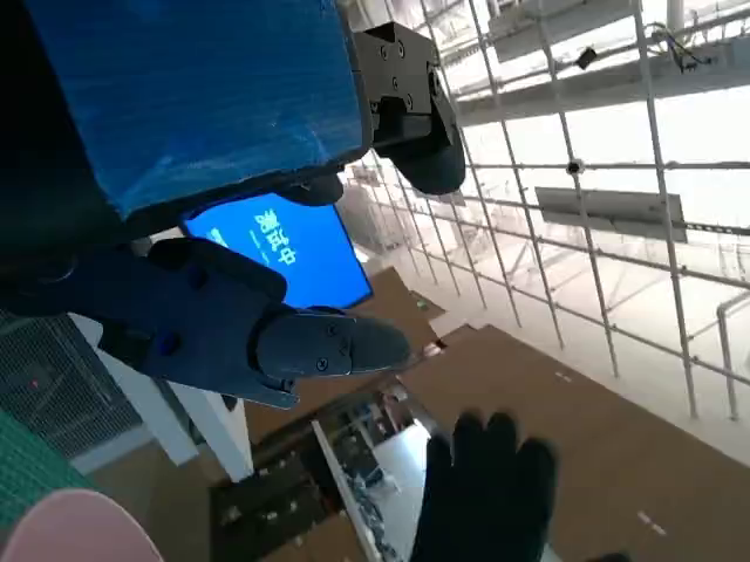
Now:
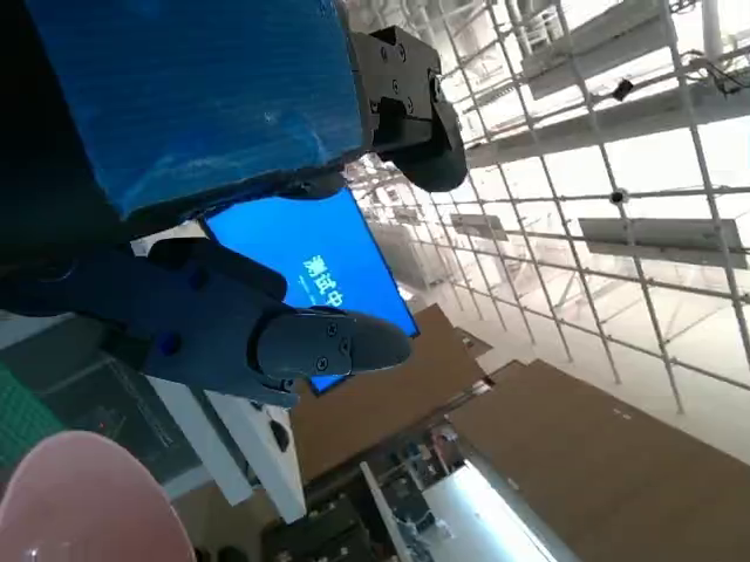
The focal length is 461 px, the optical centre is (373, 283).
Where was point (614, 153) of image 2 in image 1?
[573, 123]
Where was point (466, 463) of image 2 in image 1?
[416, 422]
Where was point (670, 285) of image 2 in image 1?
[616, 255]
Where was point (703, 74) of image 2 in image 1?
[664, 47]
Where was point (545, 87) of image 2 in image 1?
[511, 50]
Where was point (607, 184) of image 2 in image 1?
[564, 154]
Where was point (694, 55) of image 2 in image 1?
[656, 27]
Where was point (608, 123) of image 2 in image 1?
[570, 92]
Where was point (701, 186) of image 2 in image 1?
[652, 161]
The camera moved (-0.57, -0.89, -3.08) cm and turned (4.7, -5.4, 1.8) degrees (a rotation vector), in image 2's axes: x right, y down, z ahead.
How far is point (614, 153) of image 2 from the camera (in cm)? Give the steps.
In image 1: (573, 123)
Lens distortion: small
Without the rotation = (573, 123) rotated by (-4.7, 5.4, -1.8) degrees = (616, 151)
Parallax in x = 616 - 614 = 2 px, too small to triangulate
Estimated depth ≈ 296.2 cm
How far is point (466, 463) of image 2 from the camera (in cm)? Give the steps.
In image 1: (416, 422)
Lens distortion: small
Without the rotation = (416, 422) rotated by (-4.7, 5.4, -1.8) degrees = (467, 465)
Parallax in y = 465 - 463 = 2 px, too small to triangulate
Estimated depth ≈ 294.8 cm
